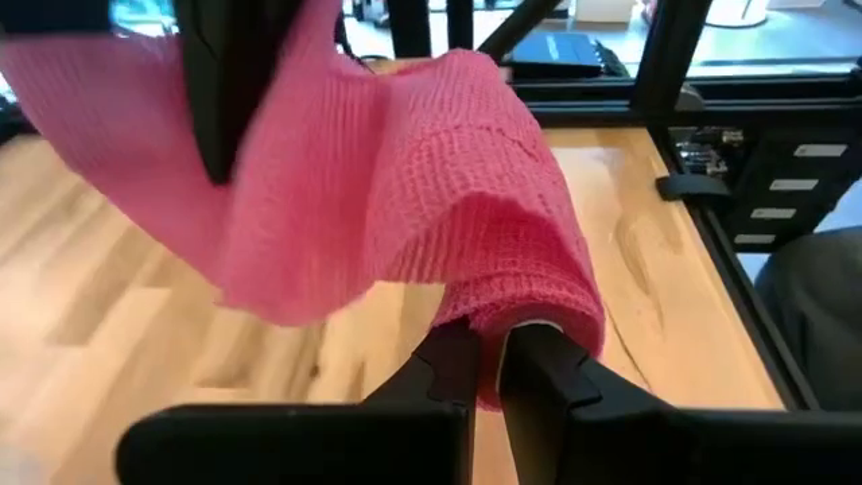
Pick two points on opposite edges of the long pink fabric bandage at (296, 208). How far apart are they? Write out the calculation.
Real size ≈ 8.1 cm
Endpoints: (256, 311), (353, 63)
Size in the image = √((353 − 256)² + (311 − 63)²) = 266 px
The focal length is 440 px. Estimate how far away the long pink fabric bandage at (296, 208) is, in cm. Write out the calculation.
Depth = focal length × real size ÷ size in the image = 440 × 8.1 ÷ 266 = 13.4 cm
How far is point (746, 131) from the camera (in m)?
0.444
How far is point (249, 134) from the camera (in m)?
0.121
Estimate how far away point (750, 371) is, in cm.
26.5
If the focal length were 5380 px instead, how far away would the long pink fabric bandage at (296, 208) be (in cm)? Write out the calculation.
Depth = focal length × real size ÷ size in the image = 5380 × 8.1 ÷ 266 = 163.8 cm
